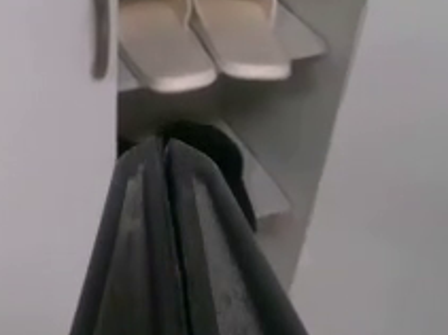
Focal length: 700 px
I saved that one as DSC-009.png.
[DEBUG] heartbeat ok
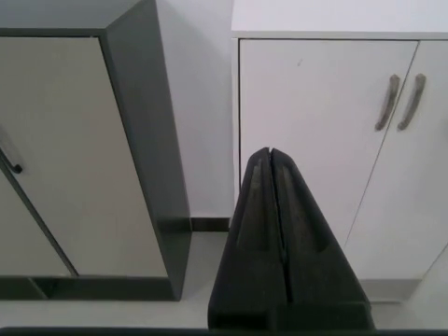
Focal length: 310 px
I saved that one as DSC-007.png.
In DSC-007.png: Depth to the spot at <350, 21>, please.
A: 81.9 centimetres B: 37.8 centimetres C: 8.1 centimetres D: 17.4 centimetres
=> B
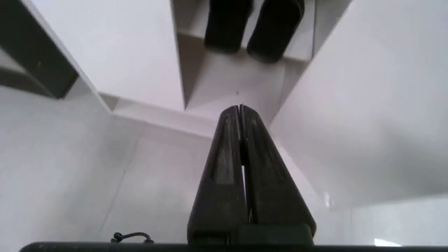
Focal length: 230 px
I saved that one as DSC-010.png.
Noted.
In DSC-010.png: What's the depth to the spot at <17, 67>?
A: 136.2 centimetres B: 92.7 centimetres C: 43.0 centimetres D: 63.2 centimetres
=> D
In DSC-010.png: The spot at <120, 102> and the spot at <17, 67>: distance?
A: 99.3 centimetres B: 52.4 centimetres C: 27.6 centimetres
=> C
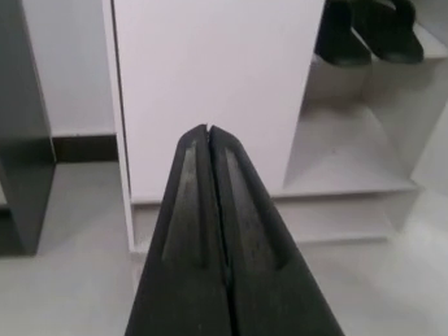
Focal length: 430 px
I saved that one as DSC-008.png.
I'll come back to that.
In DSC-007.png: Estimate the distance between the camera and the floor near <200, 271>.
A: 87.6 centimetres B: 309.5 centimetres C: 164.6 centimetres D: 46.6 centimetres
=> A
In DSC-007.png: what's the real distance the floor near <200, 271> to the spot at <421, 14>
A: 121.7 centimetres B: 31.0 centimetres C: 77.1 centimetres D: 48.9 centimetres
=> C
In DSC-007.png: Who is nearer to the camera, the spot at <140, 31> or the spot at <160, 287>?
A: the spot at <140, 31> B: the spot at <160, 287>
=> A
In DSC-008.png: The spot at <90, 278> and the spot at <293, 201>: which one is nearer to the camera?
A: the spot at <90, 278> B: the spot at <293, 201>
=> A
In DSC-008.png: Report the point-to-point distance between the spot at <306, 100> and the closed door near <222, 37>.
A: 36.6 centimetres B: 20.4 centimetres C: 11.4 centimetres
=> A
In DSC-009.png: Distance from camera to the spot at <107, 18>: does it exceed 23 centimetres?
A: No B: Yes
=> B
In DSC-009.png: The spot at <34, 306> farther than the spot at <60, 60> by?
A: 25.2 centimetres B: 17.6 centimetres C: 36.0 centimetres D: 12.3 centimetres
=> D
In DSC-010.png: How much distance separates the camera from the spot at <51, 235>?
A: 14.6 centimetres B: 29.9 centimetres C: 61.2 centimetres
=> C
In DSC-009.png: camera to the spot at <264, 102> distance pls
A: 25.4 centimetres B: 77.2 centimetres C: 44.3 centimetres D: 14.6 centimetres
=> B
